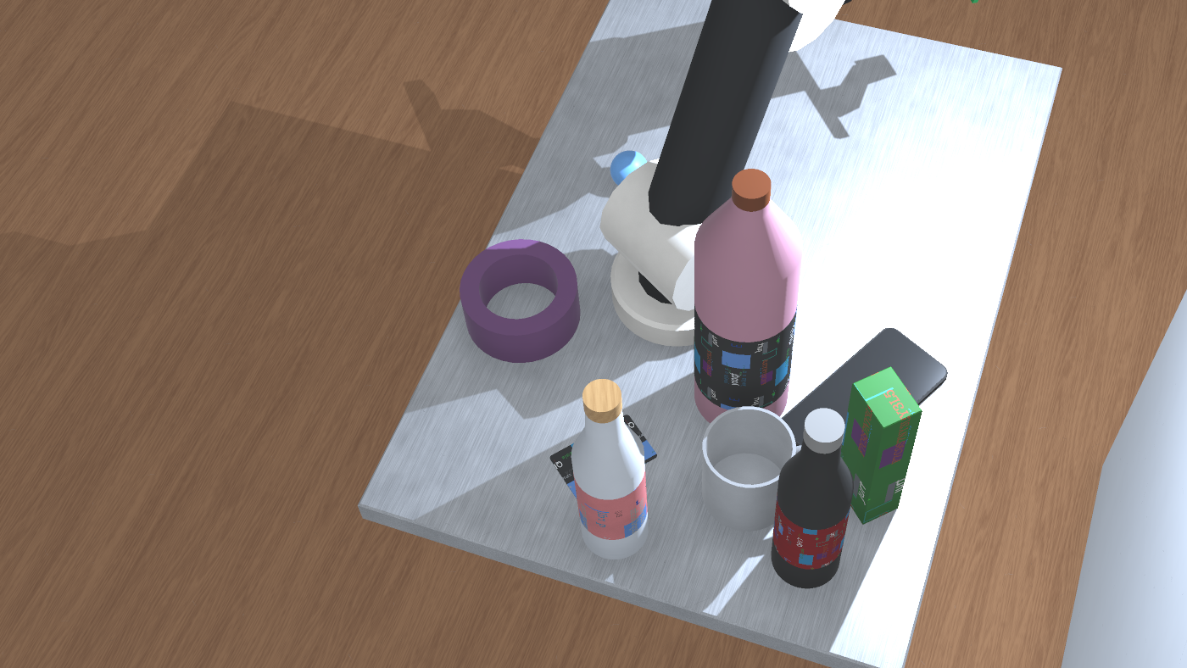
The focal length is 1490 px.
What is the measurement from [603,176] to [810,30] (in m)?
0.30

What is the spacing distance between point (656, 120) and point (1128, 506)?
2.524ft

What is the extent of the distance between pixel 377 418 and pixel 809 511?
1268 mm

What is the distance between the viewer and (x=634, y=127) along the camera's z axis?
159.5 cm

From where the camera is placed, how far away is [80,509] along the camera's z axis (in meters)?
2.28

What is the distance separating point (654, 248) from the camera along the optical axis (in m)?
1.35

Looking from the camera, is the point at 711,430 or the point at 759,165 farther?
the point at 759,165

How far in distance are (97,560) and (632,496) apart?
1.28m

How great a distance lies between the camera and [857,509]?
1318 millimetres

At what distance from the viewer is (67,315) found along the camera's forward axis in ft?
8.14

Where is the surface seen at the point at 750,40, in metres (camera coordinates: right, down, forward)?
(0.127, -0.238, 1.205)

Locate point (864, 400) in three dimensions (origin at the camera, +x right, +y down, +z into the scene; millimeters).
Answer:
(217, 53, 1195)

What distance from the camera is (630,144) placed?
158.2 cm

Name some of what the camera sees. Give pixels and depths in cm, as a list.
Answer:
- mug (747,460): 136.0 cm

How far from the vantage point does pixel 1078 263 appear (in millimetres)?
2426

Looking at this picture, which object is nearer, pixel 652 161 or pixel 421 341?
pixel 652 161

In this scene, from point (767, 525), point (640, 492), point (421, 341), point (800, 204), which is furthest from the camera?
point (421, 341)

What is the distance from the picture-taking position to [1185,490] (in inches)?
57.58
